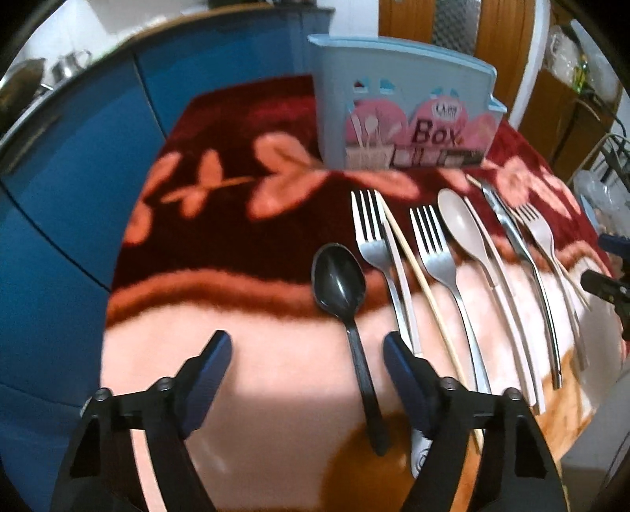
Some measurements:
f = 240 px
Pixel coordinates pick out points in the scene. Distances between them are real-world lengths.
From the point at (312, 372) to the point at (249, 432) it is 4.8 centimetres.
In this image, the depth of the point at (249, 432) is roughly 10.3 centimetres.
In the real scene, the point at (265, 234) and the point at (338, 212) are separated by 5.5 centimetres, point to point.
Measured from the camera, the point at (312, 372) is 11.9 centimetres away.
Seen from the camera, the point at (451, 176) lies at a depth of 19.0 centimetres.
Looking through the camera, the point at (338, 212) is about 17.2 centimetres away.
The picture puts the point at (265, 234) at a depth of 16.6 centimetres.
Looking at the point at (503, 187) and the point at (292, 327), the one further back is the point at (503, 187).
